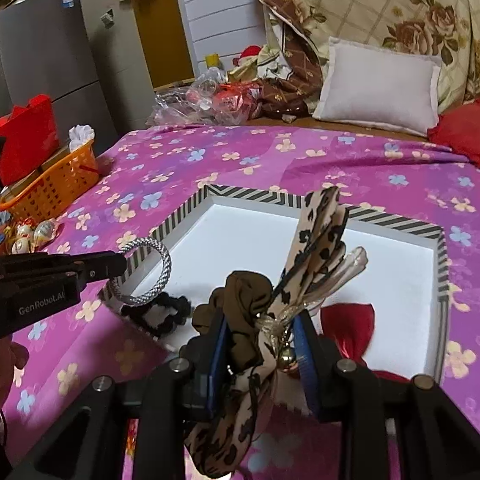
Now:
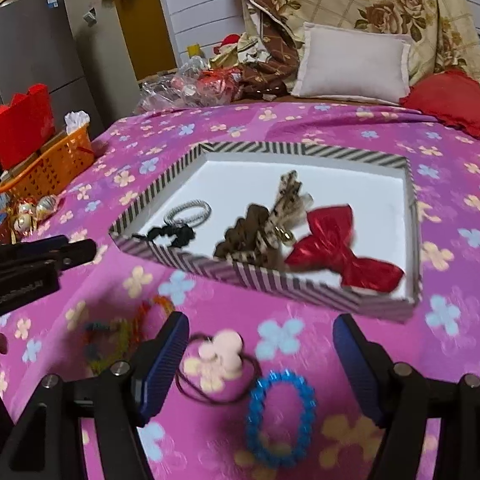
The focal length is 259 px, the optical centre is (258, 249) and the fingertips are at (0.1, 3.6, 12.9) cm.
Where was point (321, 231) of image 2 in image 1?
[335, 338]
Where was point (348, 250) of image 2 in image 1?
[363, 361]
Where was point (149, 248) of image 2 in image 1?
[139, 329]
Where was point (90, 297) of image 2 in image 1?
[82, 362]
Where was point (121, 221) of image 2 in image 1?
[112, 282]
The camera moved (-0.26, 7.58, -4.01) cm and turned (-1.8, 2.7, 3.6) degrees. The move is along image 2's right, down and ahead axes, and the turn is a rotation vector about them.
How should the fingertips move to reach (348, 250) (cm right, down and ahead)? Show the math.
Match in image 1: (363, 361)
Lens distortion: too large to triangulate
Estimated depth ≈ 21.7 cm
Right of the camera ≈ 7.9 cm
Down from the camera ≈ 0.1 cm
Offset = (right, down, depth) - fingertips = (7.9, 0.1, 21.7) - (0.1, 3.6, 12.9) = (7.8, -3.5, 8.8) cm
Would closing now pinch that exact spot? no
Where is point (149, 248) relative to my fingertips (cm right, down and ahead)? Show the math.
Match in image 1: (139, 329)
Lens distortion: too large to triangulate
Estimated depth ≈ 24.9 cm
Right of the camera ≈ -11.2 cm
Down from the camera ≈ -0.1 cm
Offset = (right, down, depth) - fingertips = (-11.2, -0.1, 24.9) - (0.1, 3.6, 12.9) = (-11.3, -3.7, 12.0) cm
Would closing now pinch that exact spot? no
